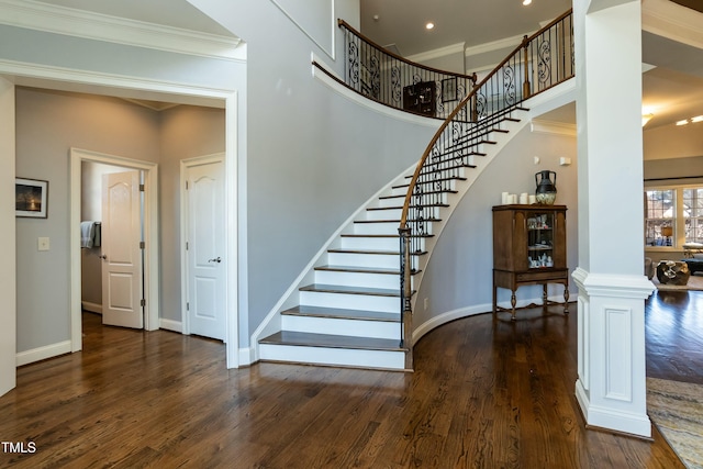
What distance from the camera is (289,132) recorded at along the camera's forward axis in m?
3.54

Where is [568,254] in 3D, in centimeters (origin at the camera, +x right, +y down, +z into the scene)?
(346, 32, 538)

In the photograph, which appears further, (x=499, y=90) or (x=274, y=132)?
(x=499, y=90)

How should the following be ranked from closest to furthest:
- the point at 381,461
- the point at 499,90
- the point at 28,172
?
the point at 381,461 → the point at 28,172 → the point at 499,90

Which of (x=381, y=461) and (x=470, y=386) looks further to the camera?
(x=470, y=386)

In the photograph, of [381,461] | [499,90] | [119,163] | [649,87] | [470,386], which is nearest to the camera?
[381,461]

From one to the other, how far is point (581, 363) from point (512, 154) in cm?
352

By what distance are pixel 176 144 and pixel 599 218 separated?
4.35 m

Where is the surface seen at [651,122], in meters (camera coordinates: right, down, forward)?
(5.84, -2.18, 6.56)

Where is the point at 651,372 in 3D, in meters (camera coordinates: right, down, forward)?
(2.47, 1.14, 2.78)

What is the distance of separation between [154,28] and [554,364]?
4356 mm

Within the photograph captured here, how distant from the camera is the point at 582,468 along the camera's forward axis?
66.3 inches

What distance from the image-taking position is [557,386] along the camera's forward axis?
2.57 metres

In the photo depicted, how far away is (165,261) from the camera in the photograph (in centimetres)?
425

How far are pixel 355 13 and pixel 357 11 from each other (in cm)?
14

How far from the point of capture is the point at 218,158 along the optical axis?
3.85 meters

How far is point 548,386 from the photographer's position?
2.58 meters

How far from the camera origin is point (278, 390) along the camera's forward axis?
258 centimetres

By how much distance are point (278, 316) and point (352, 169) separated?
223 cm

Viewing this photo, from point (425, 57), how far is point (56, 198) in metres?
7.51

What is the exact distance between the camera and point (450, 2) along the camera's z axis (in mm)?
6102

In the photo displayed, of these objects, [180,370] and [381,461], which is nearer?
[381,461]

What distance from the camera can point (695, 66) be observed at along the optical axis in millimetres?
2752
